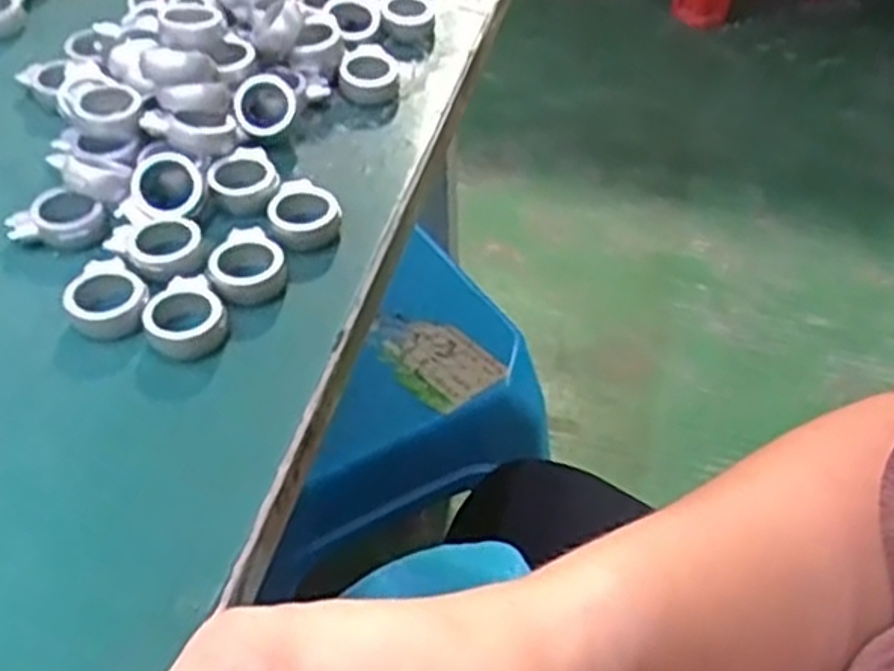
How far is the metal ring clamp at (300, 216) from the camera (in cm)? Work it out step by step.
Opposite edges: (266, 216), (342, 216)
Actual size ≈ 2.9 cm
Size in the image = 342 - 266 = 76 px
Focal length ≈ 950 px
Depth = focal length · actual size / size in the image = 950 · 2.9 / 76 = 36.2 cm
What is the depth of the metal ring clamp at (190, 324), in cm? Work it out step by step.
Opposite edges: (141, 320), (228, 320)
Actual size ≈ 2.9 cm
Size in the image = 228 - 141 = 87 px
Depth = focal length · actual size / size in the image = 950 · 2.9 / 87 = 31.7 cm
